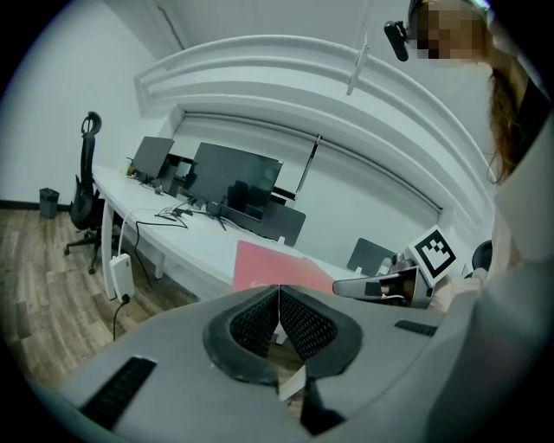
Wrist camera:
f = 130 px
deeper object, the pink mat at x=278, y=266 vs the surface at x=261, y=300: The pink mat at x=278, y=266
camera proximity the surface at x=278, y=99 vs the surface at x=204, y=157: The surface at x=204, y=157
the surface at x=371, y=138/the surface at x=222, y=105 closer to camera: The surface at x=371, y=138
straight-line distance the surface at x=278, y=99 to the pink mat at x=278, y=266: 1.410 m
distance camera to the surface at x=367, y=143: 0.897 m
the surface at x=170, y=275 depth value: 1.008 m
